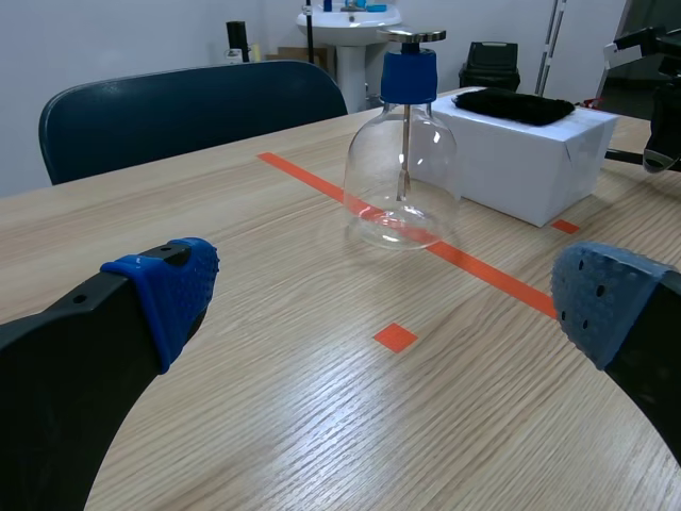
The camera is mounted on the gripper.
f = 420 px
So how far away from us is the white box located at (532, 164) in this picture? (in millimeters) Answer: About 349 millimeters.
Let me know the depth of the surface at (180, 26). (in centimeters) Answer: About 146.6 centimeters.
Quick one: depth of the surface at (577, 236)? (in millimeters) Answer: About 356 millimeters.
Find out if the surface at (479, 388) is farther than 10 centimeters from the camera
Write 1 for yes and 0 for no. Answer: 1
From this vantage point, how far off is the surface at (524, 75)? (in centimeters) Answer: About 234.7 centimeters.
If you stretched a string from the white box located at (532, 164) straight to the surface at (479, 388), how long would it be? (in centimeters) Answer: About 21.3 centimeters.
